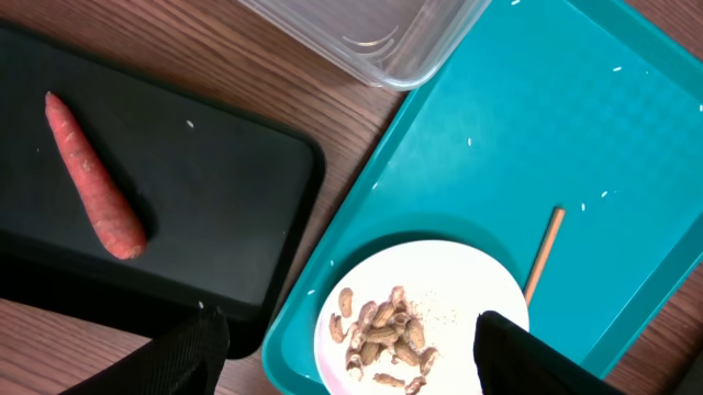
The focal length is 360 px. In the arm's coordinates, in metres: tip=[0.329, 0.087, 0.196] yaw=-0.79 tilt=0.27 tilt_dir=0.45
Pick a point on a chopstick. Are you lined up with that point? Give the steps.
Chopstick: at (557, 215)
Spot straight below the gripper: (330, 189)
Gap right in the picture ≈ 0.195 m
Gap up in the picture ≈ -0.022 m
Picture right, in the arm's axes = (cos(yaw), sin(yaw)) = (cos(-0.79), sin(-0.79)) = (0.704, -0.710)
Picture up, in the arm's axes = (-sin(yaw), cos(yaw)) = (0.710, 0.704)
Move = gap right * picture right + gap up * picture up = 0.195 * (0.704, -0.710) + (-0.022) * (0.710, 0.704) = (0.122, -0.154) m
Target = tip + move = (0.329, 0.087) + (0.122, -0.154) = (0.451, -0.067) m
Distance to move = sqrt(0.122^2 + (-0.154)^2) = 0.196 m
Lined up (within 0.02 m)? 0.196 >= 0.02, so no
